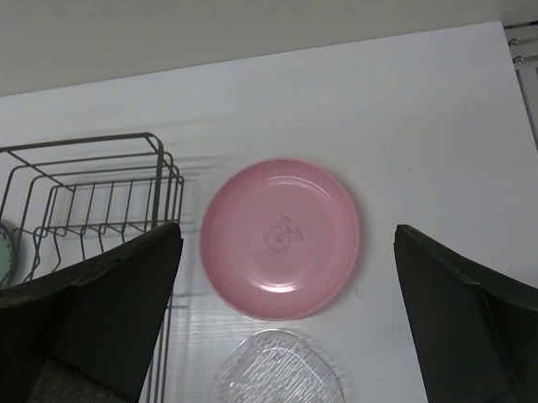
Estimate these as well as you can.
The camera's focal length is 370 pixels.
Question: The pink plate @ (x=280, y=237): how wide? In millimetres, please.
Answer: 199 millimetres.

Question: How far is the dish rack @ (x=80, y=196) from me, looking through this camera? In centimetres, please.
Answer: 54.9 centimetres.

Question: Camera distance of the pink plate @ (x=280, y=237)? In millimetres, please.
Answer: 473 millimetres.

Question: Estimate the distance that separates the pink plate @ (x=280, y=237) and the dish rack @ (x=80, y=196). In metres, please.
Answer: 0.316 metres.

